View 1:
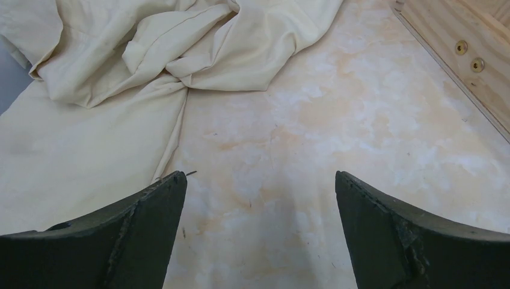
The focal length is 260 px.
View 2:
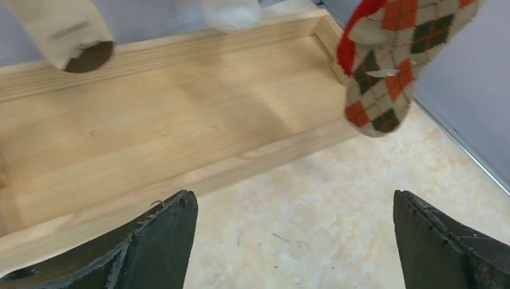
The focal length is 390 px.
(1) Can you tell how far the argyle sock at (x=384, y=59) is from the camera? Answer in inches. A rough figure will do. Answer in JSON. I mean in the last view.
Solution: {"estimate_in": 14}
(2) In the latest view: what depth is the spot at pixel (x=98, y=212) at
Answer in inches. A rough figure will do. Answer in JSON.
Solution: {"estimate_in": 18}
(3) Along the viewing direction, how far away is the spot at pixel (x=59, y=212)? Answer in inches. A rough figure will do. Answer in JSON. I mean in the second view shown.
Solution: {"estimate_in": 19}
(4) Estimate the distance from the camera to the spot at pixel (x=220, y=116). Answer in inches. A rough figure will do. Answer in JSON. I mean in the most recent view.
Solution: {"estimate_in": 24}
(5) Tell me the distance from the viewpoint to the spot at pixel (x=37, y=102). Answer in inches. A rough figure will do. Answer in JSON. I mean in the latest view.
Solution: {"estimate_in": 22}
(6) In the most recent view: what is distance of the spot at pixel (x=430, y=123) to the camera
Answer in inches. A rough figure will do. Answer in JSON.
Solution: {"estimate_in": 27}
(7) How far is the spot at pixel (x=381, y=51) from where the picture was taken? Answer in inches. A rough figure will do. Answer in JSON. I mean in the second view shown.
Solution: {"estimate_in": 14}
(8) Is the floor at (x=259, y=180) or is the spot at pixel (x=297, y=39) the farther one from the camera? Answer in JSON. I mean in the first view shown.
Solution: {"estimate": "spot at pixel (x=297, y=39)"}
